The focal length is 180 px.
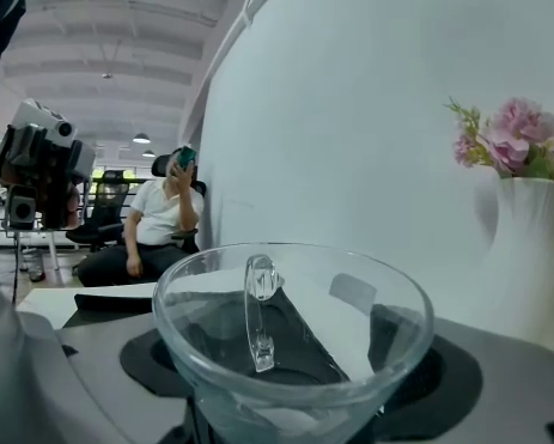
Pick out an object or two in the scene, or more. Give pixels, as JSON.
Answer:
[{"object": "cup", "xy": [292, 323]}]

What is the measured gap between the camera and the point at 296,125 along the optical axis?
1.508ft

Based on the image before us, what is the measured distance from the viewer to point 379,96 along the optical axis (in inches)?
10.04

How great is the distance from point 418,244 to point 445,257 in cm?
4.4

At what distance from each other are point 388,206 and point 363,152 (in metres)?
0.113

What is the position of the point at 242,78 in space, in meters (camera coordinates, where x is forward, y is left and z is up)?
(0.833, 0.208, 0.790)

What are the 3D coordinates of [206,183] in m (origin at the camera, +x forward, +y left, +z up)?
(1.418, 0.579, 0.307)

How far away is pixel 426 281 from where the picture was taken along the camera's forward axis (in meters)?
0.207

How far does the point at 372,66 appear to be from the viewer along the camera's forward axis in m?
0.255

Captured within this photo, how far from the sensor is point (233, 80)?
964 millimetres

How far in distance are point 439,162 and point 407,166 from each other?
1.98 inches

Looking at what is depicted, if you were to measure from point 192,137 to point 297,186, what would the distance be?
15.451 ft

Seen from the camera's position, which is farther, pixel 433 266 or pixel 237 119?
pixel 237 119

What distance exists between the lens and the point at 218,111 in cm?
121.3

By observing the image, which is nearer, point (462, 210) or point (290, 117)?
point (462, 210)

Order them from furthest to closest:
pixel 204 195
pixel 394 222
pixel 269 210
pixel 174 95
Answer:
1. pixel 174 95
2. pixel 204 195
3. pixel 269 210
4. pixel 394 222

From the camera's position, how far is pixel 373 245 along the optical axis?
0.287m

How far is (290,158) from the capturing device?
0.485m
